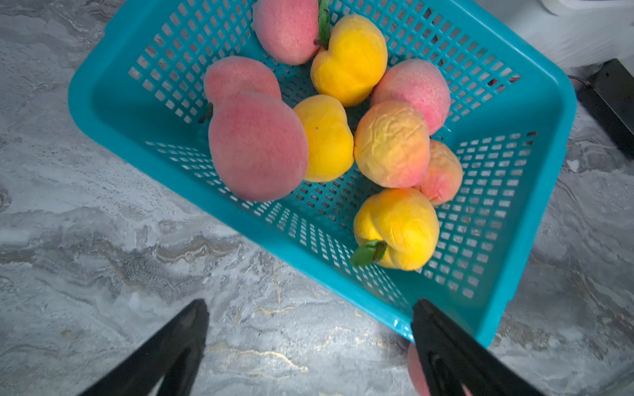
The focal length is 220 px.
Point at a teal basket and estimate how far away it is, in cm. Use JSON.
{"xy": [137, 102], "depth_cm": 18.2}
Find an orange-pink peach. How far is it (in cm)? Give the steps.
Location: (258, 143)
Opposite edges: (210, 147), (307, 147)
Size in pixels = 307 − 210 = 97 px
Physical size ≈ 6.8 cm
Depth = focal length × physical size / size in pixels = 220 × 6.8 / 97 = 15.4 cm
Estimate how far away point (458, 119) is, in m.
0.281
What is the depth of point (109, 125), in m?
0.150
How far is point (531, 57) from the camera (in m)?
0.205
